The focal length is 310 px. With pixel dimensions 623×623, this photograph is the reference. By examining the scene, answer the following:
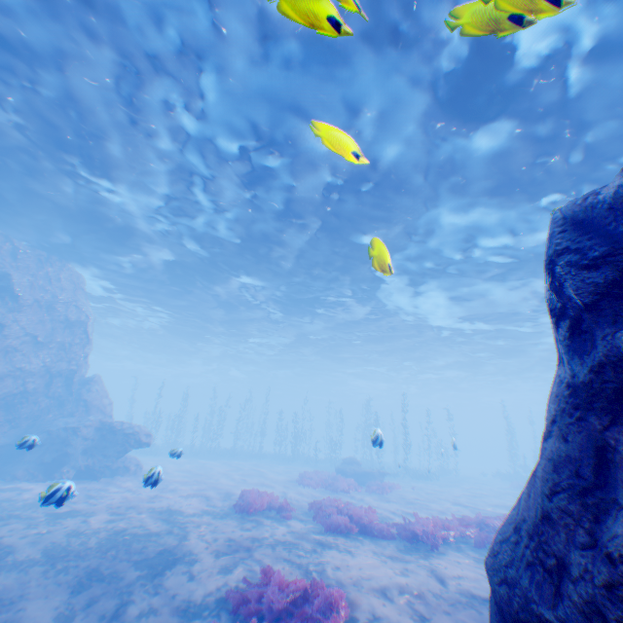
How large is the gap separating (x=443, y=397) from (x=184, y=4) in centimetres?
7290

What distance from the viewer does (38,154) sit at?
12438 mm

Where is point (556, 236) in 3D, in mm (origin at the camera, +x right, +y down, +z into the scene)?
(3007, -927, 3826)

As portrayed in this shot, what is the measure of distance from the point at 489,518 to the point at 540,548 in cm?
1242

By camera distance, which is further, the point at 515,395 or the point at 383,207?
the point at 515,395

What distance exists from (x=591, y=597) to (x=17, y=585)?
1061 cm

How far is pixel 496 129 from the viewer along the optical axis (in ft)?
32.9

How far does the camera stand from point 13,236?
18.4 m

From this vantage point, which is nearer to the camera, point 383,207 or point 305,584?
point 305,584

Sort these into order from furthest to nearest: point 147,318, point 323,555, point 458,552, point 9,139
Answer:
point 147,318 → point 9,139 → point 458,552 → point 323,555

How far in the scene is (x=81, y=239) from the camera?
59.9ft

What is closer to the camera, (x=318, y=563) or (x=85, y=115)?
(x=318, y=563)

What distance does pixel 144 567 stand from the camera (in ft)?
26.0

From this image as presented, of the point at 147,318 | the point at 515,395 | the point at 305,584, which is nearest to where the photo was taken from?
the point at 305,584

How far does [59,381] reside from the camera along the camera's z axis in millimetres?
19344

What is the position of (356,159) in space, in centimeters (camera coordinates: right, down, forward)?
(53, -180, 368)

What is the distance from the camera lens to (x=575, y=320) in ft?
11.7

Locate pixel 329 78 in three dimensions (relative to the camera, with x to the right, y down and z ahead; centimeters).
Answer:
(52, -671, 896)

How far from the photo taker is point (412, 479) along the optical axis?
2877 cm

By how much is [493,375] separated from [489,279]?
30445 mm

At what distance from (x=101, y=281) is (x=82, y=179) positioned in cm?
1226

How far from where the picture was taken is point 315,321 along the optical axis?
2839 centimetres

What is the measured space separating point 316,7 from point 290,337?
3219 centimetres
